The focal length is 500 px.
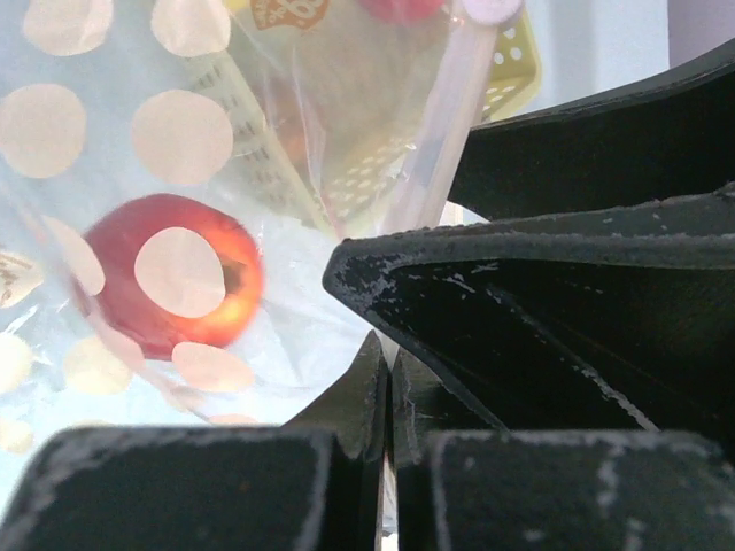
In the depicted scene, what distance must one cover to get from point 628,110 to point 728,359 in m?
0.07

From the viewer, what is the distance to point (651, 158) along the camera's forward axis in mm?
125

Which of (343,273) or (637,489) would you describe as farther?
(343,273)

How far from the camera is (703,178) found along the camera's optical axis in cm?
12.3

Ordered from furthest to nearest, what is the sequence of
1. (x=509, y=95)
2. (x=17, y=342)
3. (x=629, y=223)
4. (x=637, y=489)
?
(x=509, y=95) > (x=17, y=342) > (x=629, y=223) > (x=637, y=489)

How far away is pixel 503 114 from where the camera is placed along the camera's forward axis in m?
0.33

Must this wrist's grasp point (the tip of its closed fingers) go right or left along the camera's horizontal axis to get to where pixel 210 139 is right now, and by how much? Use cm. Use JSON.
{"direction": "left", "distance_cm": 10.9}

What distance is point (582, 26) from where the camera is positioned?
1.603 feet

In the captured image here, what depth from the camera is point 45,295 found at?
0.30 metres

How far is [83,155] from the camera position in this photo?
0.30m

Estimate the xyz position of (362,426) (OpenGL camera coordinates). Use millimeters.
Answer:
(-1, -24, -77)

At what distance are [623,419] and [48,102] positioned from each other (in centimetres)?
33.6

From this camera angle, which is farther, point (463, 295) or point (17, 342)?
point (17, 342)

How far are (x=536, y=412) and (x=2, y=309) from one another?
1.031 feet

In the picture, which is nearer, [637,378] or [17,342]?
[637,378]

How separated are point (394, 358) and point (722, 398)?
0.214ft

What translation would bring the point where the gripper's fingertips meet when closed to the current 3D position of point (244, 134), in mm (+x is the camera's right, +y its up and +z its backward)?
(-89, 112, -183)

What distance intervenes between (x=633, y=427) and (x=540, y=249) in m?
0.04

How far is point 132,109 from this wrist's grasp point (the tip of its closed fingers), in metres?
0.26

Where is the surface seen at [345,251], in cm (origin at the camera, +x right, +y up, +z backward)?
(-0.4, 0.5, -9.6)

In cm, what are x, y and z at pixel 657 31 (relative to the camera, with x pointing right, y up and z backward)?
(35.1, 29.6, -57.2)

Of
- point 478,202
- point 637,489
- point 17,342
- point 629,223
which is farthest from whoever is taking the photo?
point 17,342

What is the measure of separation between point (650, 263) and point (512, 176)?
0.08 metres

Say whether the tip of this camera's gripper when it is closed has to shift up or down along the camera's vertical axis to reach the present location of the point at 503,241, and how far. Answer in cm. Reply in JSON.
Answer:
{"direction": "up", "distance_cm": 2.5}

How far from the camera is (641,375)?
8.5 cm

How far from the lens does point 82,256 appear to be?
0.30 metres

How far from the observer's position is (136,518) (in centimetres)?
3.1
